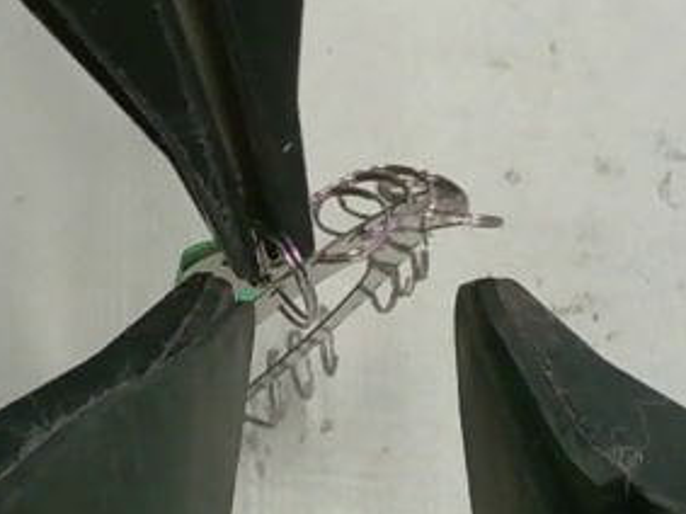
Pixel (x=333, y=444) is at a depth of 38 cm.
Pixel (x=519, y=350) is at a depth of 11 cm.
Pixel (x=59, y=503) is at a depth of 7 cm.
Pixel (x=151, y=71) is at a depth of 17 cm.
